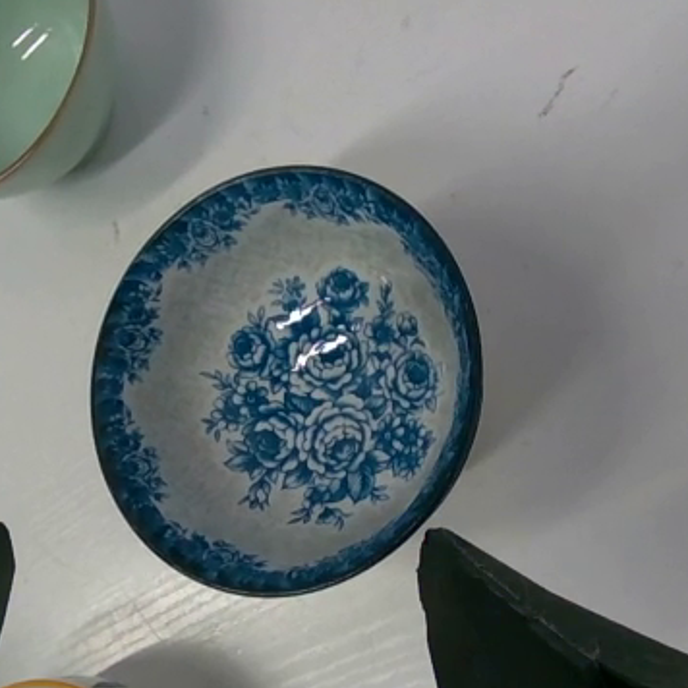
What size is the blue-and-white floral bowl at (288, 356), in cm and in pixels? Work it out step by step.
Physical size ≈ 11.7 cm
Opposite edges: (286, 169), (286, 594)
Apparent size = 594 - 169 = 425 px
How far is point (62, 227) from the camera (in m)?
0.346
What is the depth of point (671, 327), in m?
0.240
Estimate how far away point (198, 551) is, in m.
0.222
